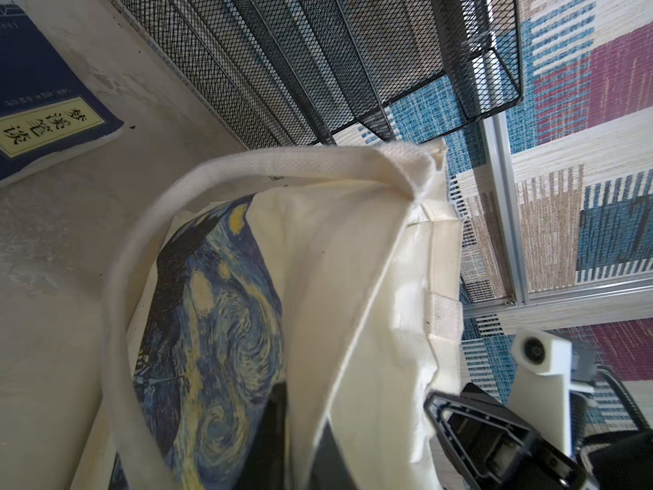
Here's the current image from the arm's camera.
the point at (142, 29) depth - 13.8 inches
the point at (609, 70) depth - 16.9 inches
Euclidean the point at (7, 88)–the point at (67, 237) - 5.0 inches
farther from viewpoint the point at (550, 22) vs the point at (480, 141) - the point at (480, 141)
depth of the point at (560, 22) - 15.4 inches
